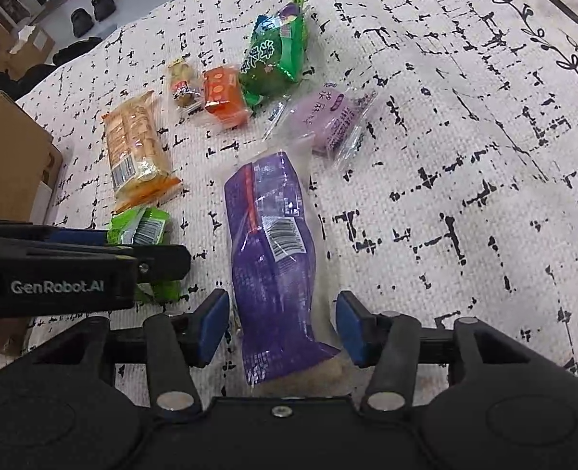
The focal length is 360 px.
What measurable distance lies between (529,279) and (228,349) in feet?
0.48

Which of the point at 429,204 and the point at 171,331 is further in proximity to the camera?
the point at 429,204

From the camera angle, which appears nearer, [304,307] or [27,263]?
[27,263]

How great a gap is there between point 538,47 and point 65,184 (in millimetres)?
384

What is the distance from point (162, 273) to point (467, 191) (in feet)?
0.50

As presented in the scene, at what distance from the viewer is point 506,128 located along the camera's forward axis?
166 millimetres

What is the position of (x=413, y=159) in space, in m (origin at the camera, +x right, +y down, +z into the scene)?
(0.065, -0.038, 0.177)

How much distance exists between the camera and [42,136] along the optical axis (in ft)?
0.85

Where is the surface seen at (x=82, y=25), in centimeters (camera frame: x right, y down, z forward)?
(-105.2, -105.2, 137.7)

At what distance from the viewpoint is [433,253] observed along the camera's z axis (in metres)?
0.16

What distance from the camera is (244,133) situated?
0.22 m

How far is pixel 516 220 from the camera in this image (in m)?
0.14

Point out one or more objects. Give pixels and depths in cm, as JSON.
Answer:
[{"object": "long purple packet", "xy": [272, 250], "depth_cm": 13.6}]

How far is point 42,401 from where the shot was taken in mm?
48

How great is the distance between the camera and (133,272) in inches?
5.01

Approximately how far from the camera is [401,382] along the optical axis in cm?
6.5

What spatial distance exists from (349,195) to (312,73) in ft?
0.32
